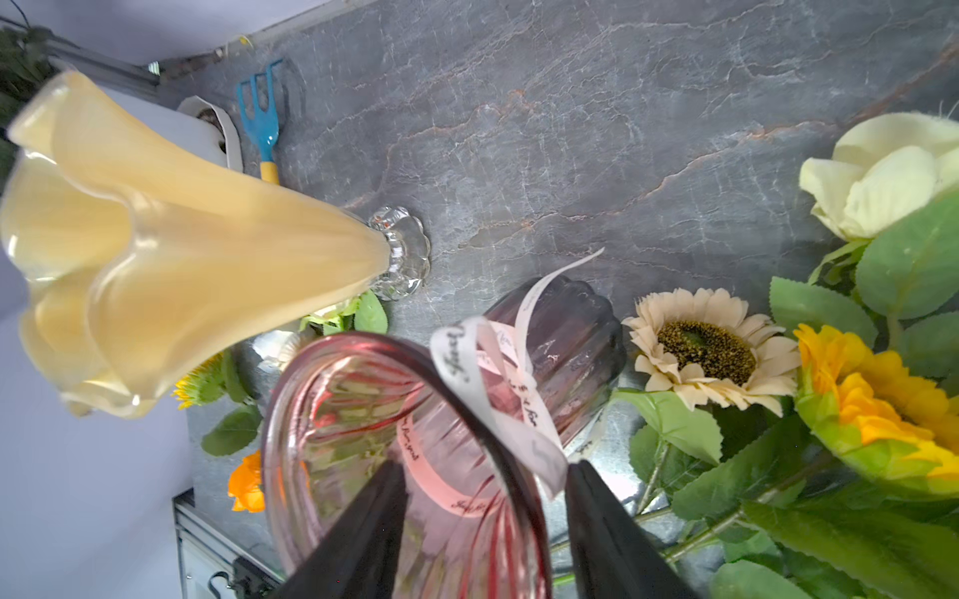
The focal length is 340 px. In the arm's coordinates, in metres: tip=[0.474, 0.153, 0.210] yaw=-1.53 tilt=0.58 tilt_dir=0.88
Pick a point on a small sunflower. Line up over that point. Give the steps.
Small sunflower: at (714, 354)
Going straight down, the gripper lands at: (590, 337)
Gap right in the image ≈ 0.075 m
Gap up in the image ≈ 0.008 m, after correcting for the viewing angle (in raw pixels, the point is below the landing spot)
Image right, in the arm's axes = (cos(yaw), sin(yaw)) = (cos(-1.53), sin(-1.53)) = (0.041, -0.999)
Image up, in the arm's axes = (-sin(yaw), cos(yaw)) = (0.999, 0.041)
Move = gap right · image right + gap up · image up = 0.075 · (0.041, -0.999) + 0.008 · (0.999, 0.041) = (0.011, -0.075) m
New position = tip + move = (0.474, 0.153) + (0.011, -0.075) = (0.485, 0.078) m
Length of the move = √(0.011² + (-0.075)²) = 0.076 m
Lined up before the move (within 0.02 m)? 0.076 ≥ 0.02, so no
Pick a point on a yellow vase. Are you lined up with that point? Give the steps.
Yellow vase: at (168, 256)
Going straight down, the gripper lands at: (590, 337)
Gap right in the image ≈ -0.138 m
Gap up in the image ≈ 0.059 m
Image right, in the arm's axes = (cos(yaw), sin(yaw)) = (cos(-1.53), sin(-1.53)) = (0.041, -0.999)
Image up, in the arm's axes = (-sin(yaw), cos(yaw)) = (0.999, 0.041)
Move = gap right · image right + gap up · image up = -0.138 · (0.041, -0.999) + 0.059 · (0.999, 0.041) = (0.053, 0.140) m
New position = tip + move = (0.474, 0.153) + (0.053, 0.140) = (0.527, 0.293) m
Length of the move = √(0.053² + 0.140²) = 0.150 m
Lined up (within 0.02 m)? 0.150 ≥ 0.02, so no
